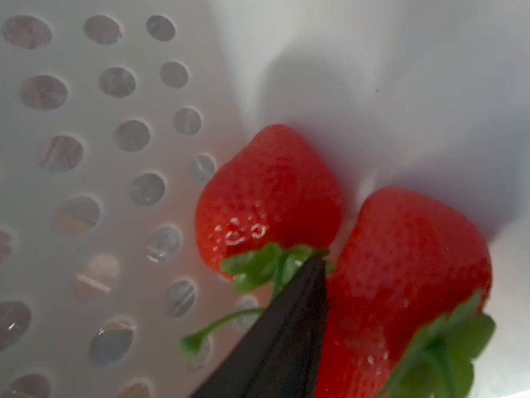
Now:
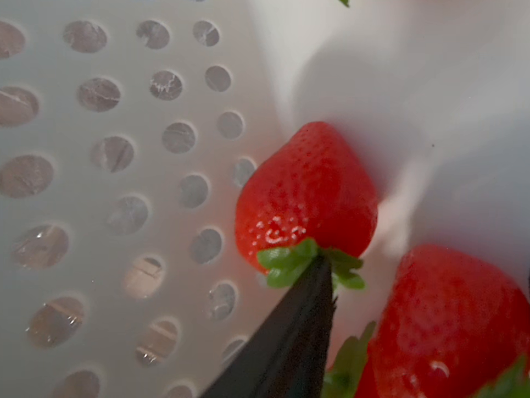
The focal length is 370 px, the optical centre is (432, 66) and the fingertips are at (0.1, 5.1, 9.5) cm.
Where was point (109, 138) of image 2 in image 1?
[55, 137]
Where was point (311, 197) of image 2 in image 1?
[267, 194]
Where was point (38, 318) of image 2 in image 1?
out of view
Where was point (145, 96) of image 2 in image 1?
[94, 90]
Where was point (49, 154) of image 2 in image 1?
out of view
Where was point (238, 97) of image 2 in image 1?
[196, 92]
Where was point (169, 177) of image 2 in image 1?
[123, 175]
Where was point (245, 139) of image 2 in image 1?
[205, 138]
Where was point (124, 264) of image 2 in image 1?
[74, 266]
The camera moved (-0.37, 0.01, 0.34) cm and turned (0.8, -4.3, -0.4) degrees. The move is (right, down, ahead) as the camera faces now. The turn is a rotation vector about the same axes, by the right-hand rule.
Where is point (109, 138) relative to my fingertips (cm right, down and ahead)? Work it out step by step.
Match in image 1: (55, 137)
Lens distortion: small
With the camera's turn undone = (55, 137) rotated by (-0.8, 4.3, 0.4) degrees = (106, 135)
Parallax in x = 106 - 109 = -3 px, too small to triangulate
Depth: about 9.4 cm
Right of the camera = (x - centre x) * depth / focal length = (109 - 432) * 9.4 / 370 = -8.2 cm
Down from the camera = (y - centre y) * depth / focal length = (138 - 66) * 9.4 / 370 = 1.8 cm
From the fingertips = (right, down, depth) - fingertips = (-8.2, 1.8, 9.4) - (0.1, 5.1, 9.5) = (-8.3, -3.3, -0.1) cm
If I closed now, would that point be between the fingertips? no
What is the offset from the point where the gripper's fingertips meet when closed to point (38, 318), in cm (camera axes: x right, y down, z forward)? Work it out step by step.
Match in image 1: out of view, so can't triangulate
Depth: about 7.7 cm
Right of the camera: about -8.2 cm
Down from the camera: about 4.9 cm
From the fingertips = (right, down, depth) - fingertips = (-8.2, 4.9, 7.7) - (0.1, 5.1, 9.5) = (-8.3, -0.2, -1.8) cm
If I closed now, would that point be between the fingertips? no
